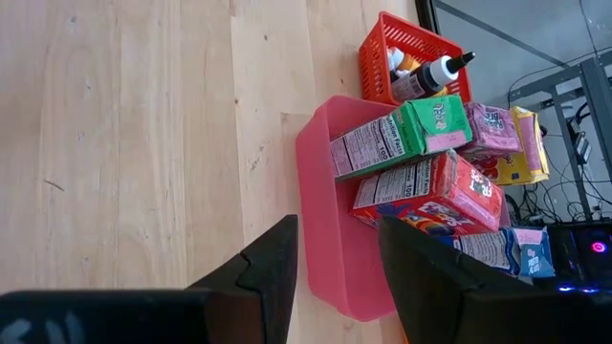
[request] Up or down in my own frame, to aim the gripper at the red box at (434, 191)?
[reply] down
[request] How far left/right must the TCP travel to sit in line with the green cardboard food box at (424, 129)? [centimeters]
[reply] 7.6cm to the right
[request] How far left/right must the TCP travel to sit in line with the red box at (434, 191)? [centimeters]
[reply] 8.6cm to the right
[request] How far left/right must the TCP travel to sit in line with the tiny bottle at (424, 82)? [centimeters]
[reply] 11.1cm to the right
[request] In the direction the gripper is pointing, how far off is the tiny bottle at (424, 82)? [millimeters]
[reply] 242mm
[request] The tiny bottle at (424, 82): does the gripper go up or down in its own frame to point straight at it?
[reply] up
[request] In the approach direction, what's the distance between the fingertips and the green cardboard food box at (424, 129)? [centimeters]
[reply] 13.2cm
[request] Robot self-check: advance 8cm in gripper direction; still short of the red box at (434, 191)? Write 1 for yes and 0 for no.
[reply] 1
